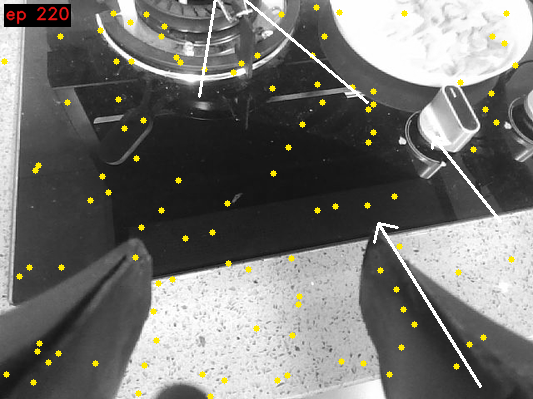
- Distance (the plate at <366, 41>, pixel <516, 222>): 18 centimetres
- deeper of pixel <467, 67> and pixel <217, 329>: Pixel <467, 67>
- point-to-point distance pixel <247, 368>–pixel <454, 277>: 15 centimetres
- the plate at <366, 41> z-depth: 35 centimetres
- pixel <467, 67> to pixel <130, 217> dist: 30 centimetres
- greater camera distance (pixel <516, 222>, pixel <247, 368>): Pixel <516, 222>
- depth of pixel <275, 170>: 31 centimetres
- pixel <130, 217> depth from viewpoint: 28 centimetres
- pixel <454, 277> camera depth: 28 centimetres
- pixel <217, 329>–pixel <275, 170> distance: 12 centimetres
